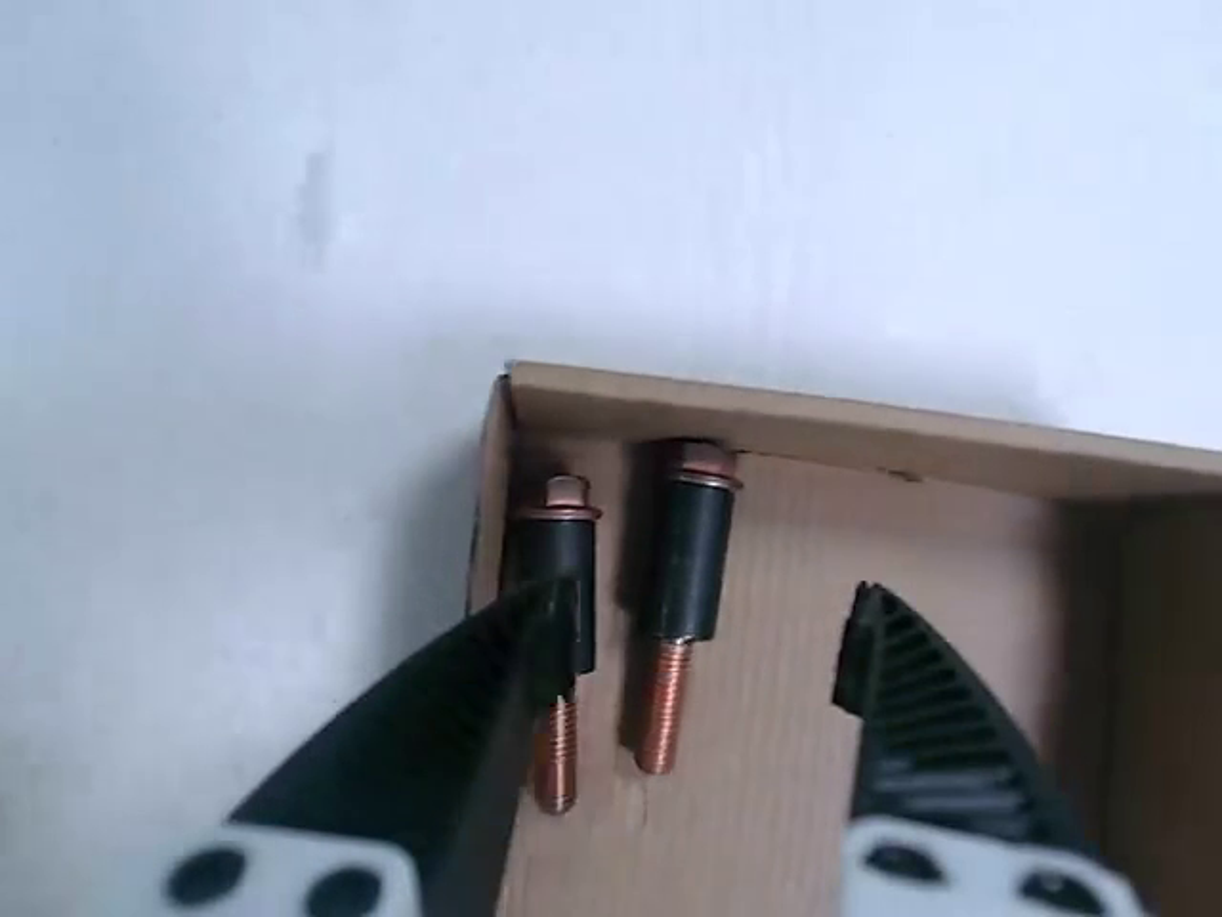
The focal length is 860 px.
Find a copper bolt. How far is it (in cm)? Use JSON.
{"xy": [673, 660], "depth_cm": 19.3}
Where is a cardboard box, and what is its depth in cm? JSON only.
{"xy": [1054, 549], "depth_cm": 21.8}
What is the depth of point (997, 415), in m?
0.215
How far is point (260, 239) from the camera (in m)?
0.201
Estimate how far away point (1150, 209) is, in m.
0.224
